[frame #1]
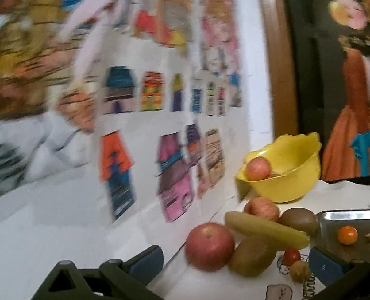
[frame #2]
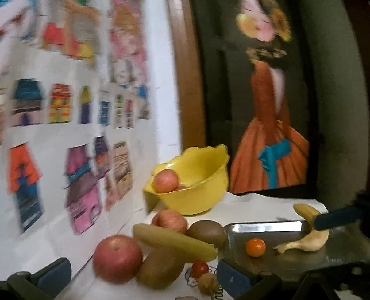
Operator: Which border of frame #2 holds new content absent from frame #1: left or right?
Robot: right
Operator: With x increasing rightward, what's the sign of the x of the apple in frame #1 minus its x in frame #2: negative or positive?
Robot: positive
